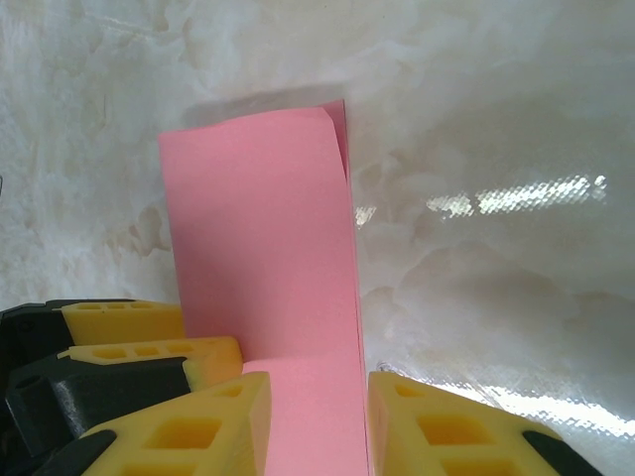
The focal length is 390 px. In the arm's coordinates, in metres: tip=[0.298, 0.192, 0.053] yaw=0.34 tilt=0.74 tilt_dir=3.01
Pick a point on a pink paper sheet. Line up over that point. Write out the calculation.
Pink paper sheet: pixel (261, 207)
Going straight down, the gripper lands at: (406, 334)
Offset right in the image ≈ -0.062 m
Offset up in the image ≈ 0.040 m
Image right, in the arm's axes = (cos(yaw), sin(yaw)) = (cos(0.34), sin(0.34)) = (0.943, 0.333)
Image up, in the arm's axes = (-sin(yaw), cos(yaw)) = (-0.333, 0.943)
Move = offset right × image right + offset up × image up = -0.062 × (0.943, 0.333) + 0.040 × (-0.333, 0.943) = (-0.072, 0.017) m
Goal = tip + move = (0.298, 0.192) + (-0.072, 0.017) = (0.226, 0.209) m
Length of the move = √((-0.072)² + 0.017²) = 0.074 m
Already lined up (within 0.02 m)? 0.074 ≥ 0.02, so no
